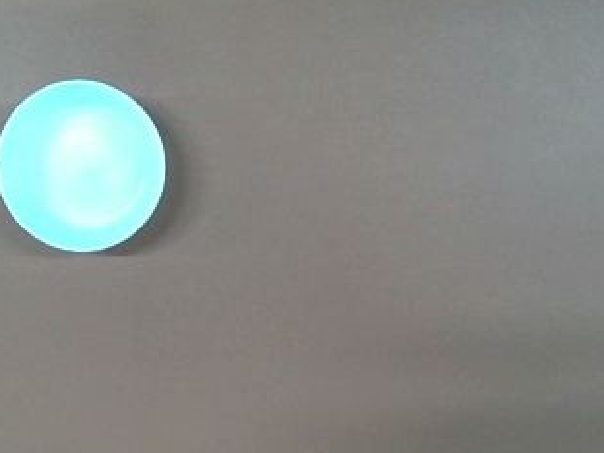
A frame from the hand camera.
Operator: Could you estimate how far pixel (153,213) is from the camera? In cm, please. Tell me briefly.
Robot: The camera is separated from pixel (153,213) by 56.7 cm.
Operator: Say how far pixel (531,204) is from pixel (18,364). In cm, please. Tell me briefly.
Robot: Between pixel (531,204) and pixel (18,364), the distance is 41.7 cm.
Operator: Distance of pixel (18,364) from the lens? In cm, please. Use a full sentence.
Robot: Relative to the camera, pixel (18,364) sits at a depth of 56.1 cm.
Operator: Camera distance of pixel (37,194)? In cm, please. Tell me briefly.
Robot: The picture puts pixel (37,194) at a depth of 53.8 cm.
Operator: Distance from pixel (37,194) to pixel (45,88)? In cm, please. Use a full sentence.
Robot: A string stretched from pixel (45,88) to pixel (37,194) would measure 7.7 cm.
Operator: Compute the depth of pixel (45,88) in camera coordinates. In cm, please. Use a full sentence.
Robot: From where the picture was taken, pixel (45,88) is about 52.1 cm away.
